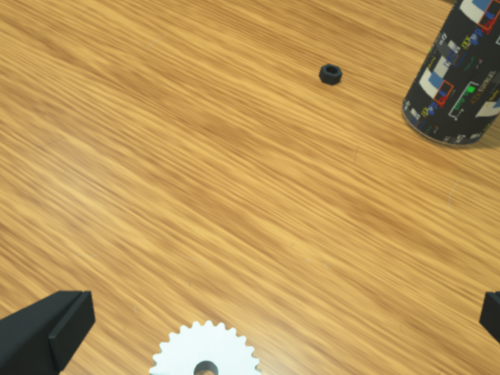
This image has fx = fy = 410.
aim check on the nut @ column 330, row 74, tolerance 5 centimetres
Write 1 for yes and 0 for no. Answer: 0
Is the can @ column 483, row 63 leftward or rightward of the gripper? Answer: The can @ column 483, row 63? right.
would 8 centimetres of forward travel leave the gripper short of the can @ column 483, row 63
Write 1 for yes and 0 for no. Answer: 1
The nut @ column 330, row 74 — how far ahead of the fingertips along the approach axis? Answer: About 25.6 centimetres along the axis.
